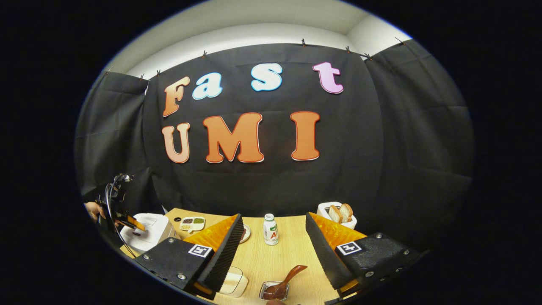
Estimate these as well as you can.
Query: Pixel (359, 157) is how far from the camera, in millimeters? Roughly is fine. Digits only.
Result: 737
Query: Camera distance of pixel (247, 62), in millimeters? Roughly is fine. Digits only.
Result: 693
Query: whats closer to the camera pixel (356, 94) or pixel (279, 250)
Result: pixel (279, 250)
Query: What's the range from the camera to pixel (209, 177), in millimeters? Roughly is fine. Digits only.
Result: 797
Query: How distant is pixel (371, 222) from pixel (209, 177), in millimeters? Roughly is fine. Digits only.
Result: 1206
